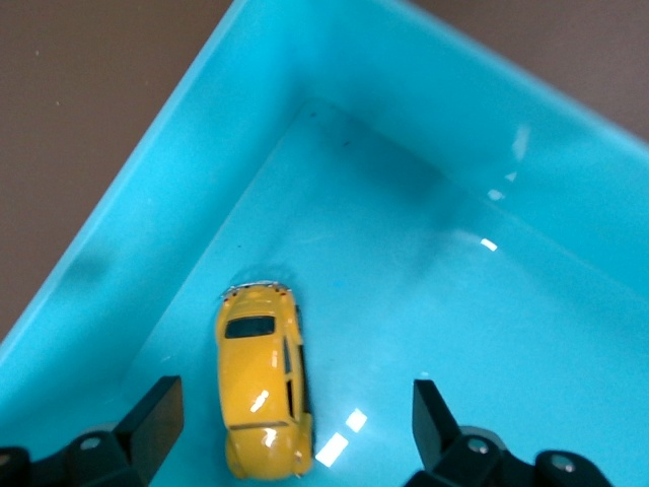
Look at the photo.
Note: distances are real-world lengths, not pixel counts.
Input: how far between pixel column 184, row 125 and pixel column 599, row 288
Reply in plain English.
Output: The 3D distance between pixel column 184, row 125 and pixel column 599, row 288 comes to 230 mm.
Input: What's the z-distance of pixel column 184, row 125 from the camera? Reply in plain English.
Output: The camera sees pixel column 184, row 125 at a depth of 143 mm.
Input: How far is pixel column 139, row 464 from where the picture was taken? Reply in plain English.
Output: The z-distance from the camera to pixel column 139, row 464 is 115 mm.
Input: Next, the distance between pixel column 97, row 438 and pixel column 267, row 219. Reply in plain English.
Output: Going straight from pixel column 97, row 438 to pixel column 267, row 219 covers 145 mm.
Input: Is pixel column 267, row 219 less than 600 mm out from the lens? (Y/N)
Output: Y
